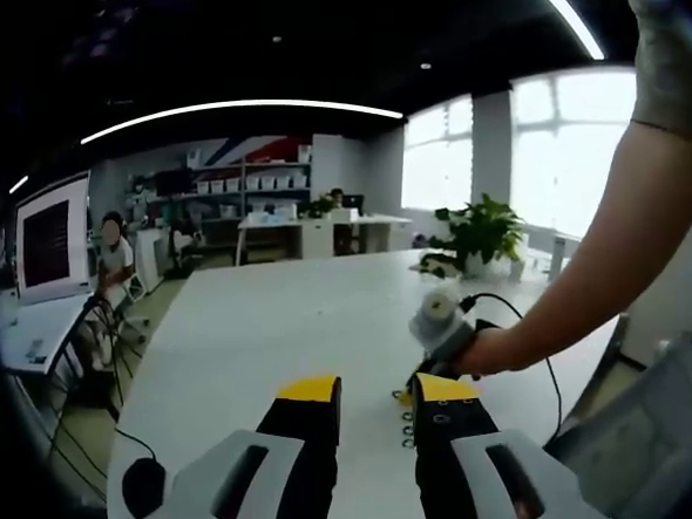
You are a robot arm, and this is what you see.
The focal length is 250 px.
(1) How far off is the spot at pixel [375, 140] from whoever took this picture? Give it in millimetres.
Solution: Approx. 5043 millimetres
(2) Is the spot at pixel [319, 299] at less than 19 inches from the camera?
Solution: No
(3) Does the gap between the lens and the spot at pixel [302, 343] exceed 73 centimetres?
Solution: No
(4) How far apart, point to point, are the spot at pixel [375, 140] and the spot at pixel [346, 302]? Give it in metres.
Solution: Approx. 5.173 metres
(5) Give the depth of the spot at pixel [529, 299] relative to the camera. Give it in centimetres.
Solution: Approx. 71.3 centimetres
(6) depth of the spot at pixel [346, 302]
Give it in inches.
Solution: Approx. 28.7 inches
